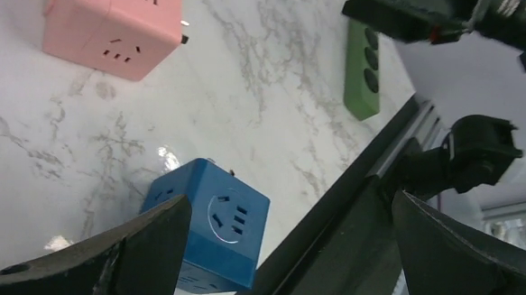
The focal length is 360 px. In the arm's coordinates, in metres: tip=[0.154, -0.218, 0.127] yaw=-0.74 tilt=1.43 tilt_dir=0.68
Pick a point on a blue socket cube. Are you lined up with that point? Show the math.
Blue socket cube: at (229, 211)
Spot straight below the gripper: (206, 231)
Error right in the image ≈ 0.013 m
Error up in the image ≈ 0.014 m
Image right, in the arm's axes = (cos(yaw), sin(yaw)) = (cos(-0.74), sin(-0.74)) = (0.738, -0.674)
Image up, in the arm's axes = (-sin(yaw), cos(yaw)) = (0.674, 0.738)
Move = error right × image right + error up × image up = 0.013 × (0.738, -0.674) + 0.014 × (0.674, 0.738) = (0.019, 0.002) m
New position = tip + move = (0.154, -0.218) + (0.019, 0.002) = (0.173, -0.216) m
Length of the move = √(0.019² + 0.002²) = 0.019 m
Lined up (within 0.02 m)? 0.019 < 0.02, so yes
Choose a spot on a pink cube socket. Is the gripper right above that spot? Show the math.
Pink cube socket: at (113, 9)
Spot straight below the gripper: (206, 231)
Error right in the image ≈ -0.075 m
Error up in the image ≈ 0.102 m
Image right, in the arm's axes = (cos(yaw), sin(yaw)) = (cos(-0.74), sin(-0.74)) = (0.738, -0.674)
Image up, in the arm's axes = (-sin(yaw), cos(yaw)) = (0.674, 0.738)
Move = error right × image right + error up × image up = -0.075 × (0.738, -0.674) + 0.102 × (0.674, 0.738) = (0.013, 0.126) m
New position = tip + move = (0.154, -0.218) + (0.013, 0.126) = (0.167, -0.092) m
Length of the move = √(0.013² + 0.126²) = 0.127 m
Lined up (within 0.02 m)? 0.127 ≥ 0.02, so no
